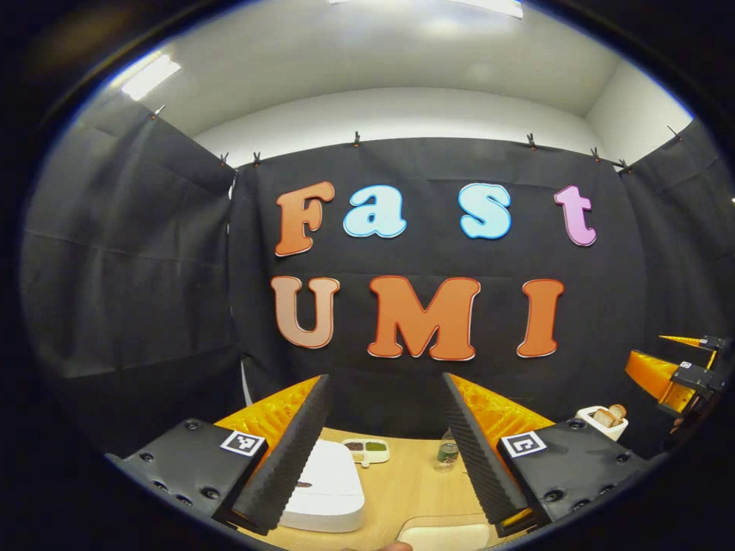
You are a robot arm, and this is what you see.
<question>Is the small bottle located at (447,453) at less than 100 centimeters from the camera? True or false?</question>
<answer>True.</answer>
<question>From the camera's point of view, is the spot at pixel (538,314) or the spot at pixel (217,315) farther away?</question>
<answer>I think the spot at pixel (217,315).</answer>
<question>Let me know the depth of the spot at pixel (413,373). Answer in centimeters.</question>
<answer>About 75.2 centimeters.</answer>
<question>What's the distance from my viewpoint to the spot at pixel (329,317)? Answer in centimeters.</question>
<answer>About 88.9 centimeters from the camera.</answer>
<question>What is the depth value of the spot at pixel (501,107)? Answer in centimeters.</question>
<answer>82.1 centimeters.</answer>
